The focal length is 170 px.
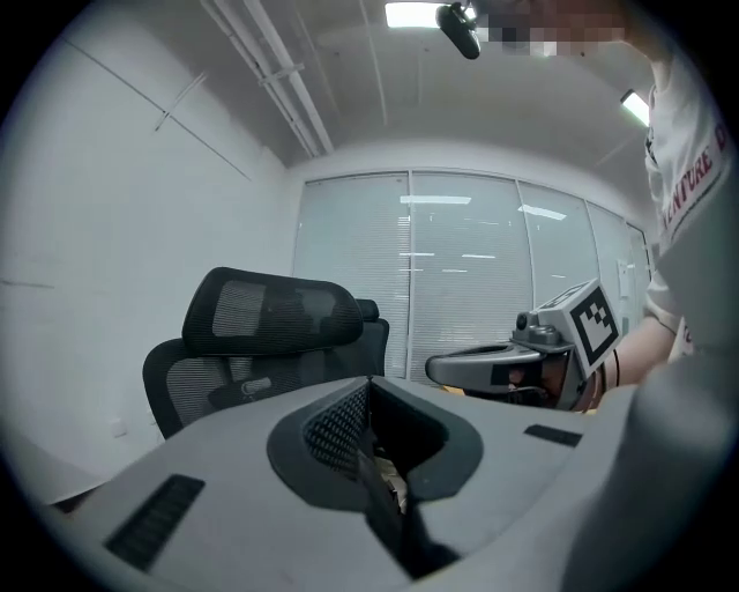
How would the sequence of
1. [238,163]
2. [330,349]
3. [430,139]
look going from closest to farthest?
[330,349]
[238,163]
[430,139]

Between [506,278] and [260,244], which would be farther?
[260,244]

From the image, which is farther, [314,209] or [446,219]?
[314,209]

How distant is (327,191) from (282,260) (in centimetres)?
83.4

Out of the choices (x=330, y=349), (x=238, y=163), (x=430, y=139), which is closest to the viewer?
(x=330, y=349)

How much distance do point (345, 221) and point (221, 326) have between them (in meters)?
1.483

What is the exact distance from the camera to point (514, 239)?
4.115 ft

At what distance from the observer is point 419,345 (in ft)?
4.364

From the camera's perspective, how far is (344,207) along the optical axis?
1.548 meters

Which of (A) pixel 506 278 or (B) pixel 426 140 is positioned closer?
(A) pixel 506 278

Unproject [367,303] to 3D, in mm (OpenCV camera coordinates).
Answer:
(-12, 76, 1310)

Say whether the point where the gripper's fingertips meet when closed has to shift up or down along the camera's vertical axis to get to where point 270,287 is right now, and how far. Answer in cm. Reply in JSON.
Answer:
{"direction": "up", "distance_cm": 6.7}

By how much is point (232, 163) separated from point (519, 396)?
1.940 meters

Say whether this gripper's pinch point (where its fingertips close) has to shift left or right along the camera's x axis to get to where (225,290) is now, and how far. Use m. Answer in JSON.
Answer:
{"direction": "left", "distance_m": 0.258}

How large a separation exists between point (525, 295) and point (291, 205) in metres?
2.406

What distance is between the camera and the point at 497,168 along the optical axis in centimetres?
130.7

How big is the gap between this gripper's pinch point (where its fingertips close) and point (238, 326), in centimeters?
29.3

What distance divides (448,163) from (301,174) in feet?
5.130

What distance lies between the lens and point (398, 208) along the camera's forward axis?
1458mm

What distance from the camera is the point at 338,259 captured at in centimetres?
150.7

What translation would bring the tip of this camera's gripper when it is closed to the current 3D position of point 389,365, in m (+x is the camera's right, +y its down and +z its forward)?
(0.157, 0.535, 1.237)

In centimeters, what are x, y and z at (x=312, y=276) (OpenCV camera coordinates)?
(-51.8, -15.1, 153.6)

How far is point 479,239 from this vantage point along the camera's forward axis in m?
1.315

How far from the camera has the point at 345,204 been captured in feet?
5.088

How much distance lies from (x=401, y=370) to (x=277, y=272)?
1.429 m

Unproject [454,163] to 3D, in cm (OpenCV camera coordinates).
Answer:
(83.9, -128.3, 138.6)

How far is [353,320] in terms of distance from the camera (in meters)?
0.404
